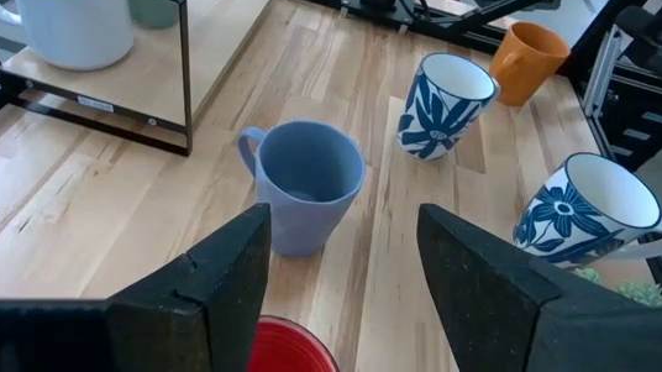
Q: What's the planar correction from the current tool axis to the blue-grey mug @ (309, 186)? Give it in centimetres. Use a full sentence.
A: To line the gripper up with the blue-grey mug @ (309, 186) in its own frame, it should move 1.6 cm left and 11.0 cm down.
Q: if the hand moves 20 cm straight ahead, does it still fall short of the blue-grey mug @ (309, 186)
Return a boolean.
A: True
